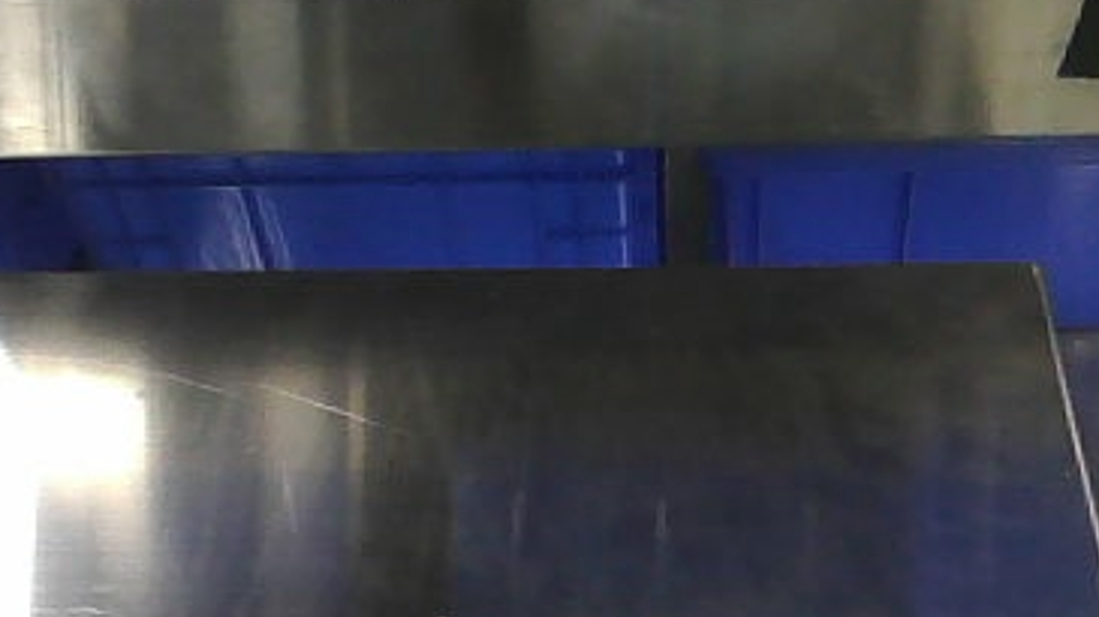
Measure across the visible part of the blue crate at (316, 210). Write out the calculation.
Actual size ≈ 37.9 cm
Endpoints: (74, 213), (658, 208)
Apparent size = √((658 - 74)² + (213 - 208)²) = 584 px
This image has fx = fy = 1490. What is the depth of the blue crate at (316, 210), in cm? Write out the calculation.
Distance from the camera = focal length · actual size / apparent size = 1490 · 37.9 / 584 = 96.7 cm
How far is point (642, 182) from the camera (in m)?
0.92
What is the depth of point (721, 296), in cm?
48.2
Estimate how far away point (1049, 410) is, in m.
0.44
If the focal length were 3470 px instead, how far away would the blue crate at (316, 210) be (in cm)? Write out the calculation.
Distance from the camera = focal length · actual size / apparent size = 3470 · 37.9 / 584 = 225.2 cm
